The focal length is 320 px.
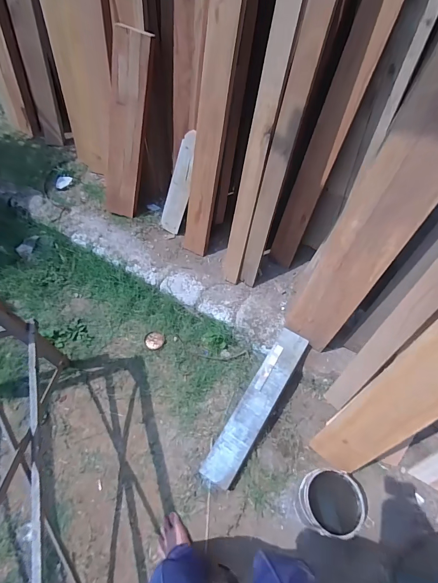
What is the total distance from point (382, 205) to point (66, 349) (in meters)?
1.390

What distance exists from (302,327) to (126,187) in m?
1.149

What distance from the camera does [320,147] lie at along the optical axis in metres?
1.232

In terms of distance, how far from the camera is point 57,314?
1.570 metres

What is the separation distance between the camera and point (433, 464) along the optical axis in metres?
1.127

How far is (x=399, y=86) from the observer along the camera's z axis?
3.585ft

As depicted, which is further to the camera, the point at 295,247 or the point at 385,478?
the point at 295,247

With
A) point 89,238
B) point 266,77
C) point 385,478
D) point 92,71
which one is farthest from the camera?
point 89,238

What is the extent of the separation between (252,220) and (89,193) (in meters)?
1.086

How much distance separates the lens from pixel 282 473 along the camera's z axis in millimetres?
1174

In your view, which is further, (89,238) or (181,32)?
(89,238)

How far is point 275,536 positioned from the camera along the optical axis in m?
1.088

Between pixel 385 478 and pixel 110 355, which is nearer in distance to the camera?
pixel 385 478

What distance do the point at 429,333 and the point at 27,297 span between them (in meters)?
1.721

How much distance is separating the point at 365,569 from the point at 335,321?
81.7cm

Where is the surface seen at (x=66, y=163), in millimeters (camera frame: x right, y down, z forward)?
(-987, -827, 2047)

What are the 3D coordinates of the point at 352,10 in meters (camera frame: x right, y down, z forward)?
(0.415, -0.877, 0.986)

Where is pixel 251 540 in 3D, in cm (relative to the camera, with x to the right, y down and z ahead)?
(10.6, 81.6, 103.5)

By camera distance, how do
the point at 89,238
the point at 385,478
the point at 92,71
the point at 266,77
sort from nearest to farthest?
the point at 266,77 < the point at 385,478 < the point at 92,71 < the point at 89,238

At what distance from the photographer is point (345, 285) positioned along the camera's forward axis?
3.579 feet

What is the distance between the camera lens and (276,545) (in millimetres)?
1074

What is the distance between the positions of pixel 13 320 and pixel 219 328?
31.64 inches

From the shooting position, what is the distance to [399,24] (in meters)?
1.006
